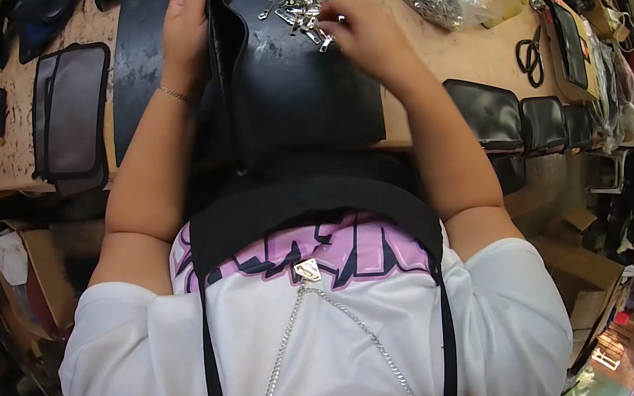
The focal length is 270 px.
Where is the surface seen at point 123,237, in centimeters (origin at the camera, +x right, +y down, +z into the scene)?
(-21.4, 5.1, 24.5)

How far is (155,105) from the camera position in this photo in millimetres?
238

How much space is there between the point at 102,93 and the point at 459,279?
0.538m

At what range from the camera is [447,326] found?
0.172 meters

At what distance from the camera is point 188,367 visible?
0.142m

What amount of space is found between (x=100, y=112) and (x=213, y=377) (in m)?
0.414

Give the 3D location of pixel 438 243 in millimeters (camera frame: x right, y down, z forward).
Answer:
(111, 44, 230)

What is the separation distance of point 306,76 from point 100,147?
1.139ft

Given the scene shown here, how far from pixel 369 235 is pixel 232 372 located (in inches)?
5.87

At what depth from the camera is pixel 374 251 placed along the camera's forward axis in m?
0.211

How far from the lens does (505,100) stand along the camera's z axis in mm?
423

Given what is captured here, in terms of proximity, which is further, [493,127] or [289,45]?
[493,127]

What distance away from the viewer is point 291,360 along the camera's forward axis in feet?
0.551

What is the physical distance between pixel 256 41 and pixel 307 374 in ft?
1.276

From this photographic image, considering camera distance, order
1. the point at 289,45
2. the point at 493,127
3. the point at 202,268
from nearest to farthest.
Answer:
the point at 202,268 < the point at 289,45 < the point at 493,127

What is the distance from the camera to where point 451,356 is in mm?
153

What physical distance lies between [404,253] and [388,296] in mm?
42

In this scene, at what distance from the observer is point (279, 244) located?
213mm

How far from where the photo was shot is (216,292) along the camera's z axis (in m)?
0.186

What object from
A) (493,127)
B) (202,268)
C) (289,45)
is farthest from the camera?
(493,127)

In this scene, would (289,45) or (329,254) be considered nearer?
(329,254)

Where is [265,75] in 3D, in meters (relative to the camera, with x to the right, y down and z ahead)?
(-0.069, -0.166, 0.340)
